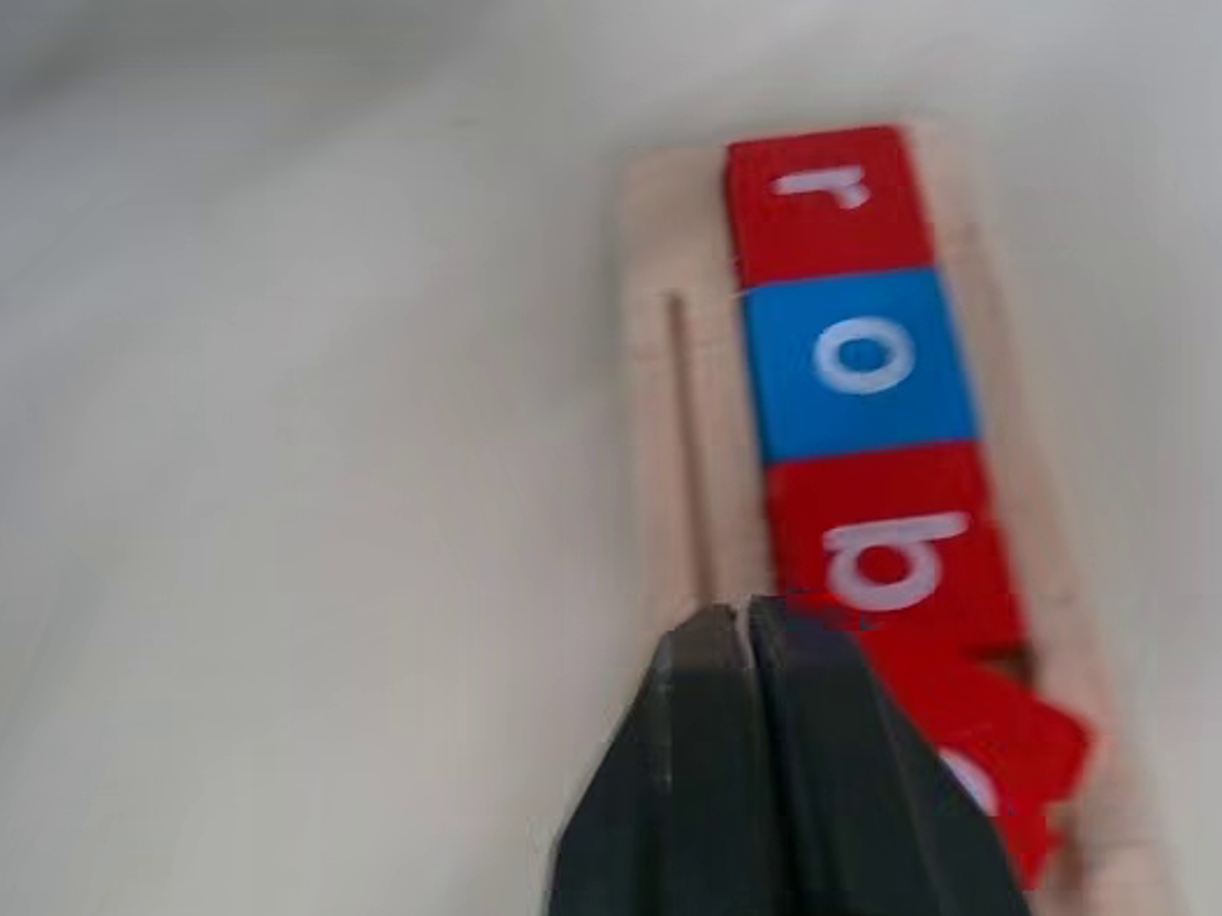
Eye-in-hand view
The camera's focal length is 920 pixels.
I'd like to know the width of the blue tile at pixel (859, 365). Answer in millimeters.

29mm

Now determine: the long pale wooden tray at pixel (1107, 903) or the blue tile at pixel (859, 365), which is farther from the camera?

The blue tile

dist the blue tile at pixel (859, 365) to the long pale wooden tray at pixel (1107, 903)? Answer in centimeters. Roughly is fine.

8cm

